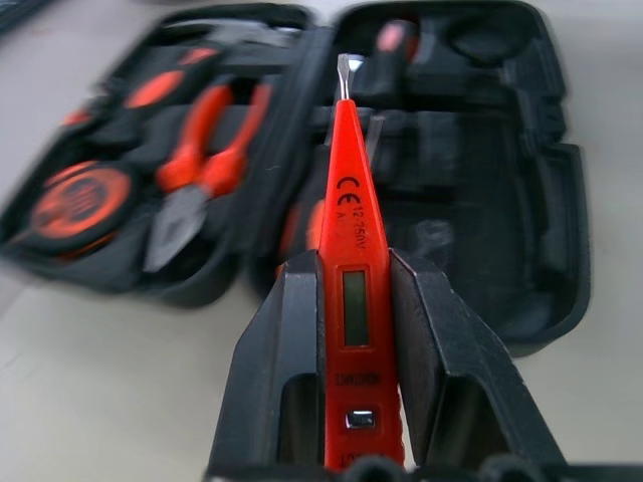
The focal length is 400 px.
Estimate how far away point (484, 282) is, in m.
0.173
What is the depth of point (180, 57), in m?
0.294
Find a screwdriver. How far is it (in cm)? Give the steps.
Position in the image: (363, 421)
Edge pixels: (322, 262), (389, 260)
Apparent size = sqrt((389 - 322)^2 + (262 - 260)^2) = 67 px
Real size ≈ 1.5 cm
Depth = focal length * real size / apparent size = 400 * 1.5 / 67 = 9.0 cm
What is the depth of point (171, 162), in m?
0.224
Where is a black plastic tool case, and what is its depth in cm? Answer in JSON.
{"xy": [480, 193], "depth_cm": 20.1}
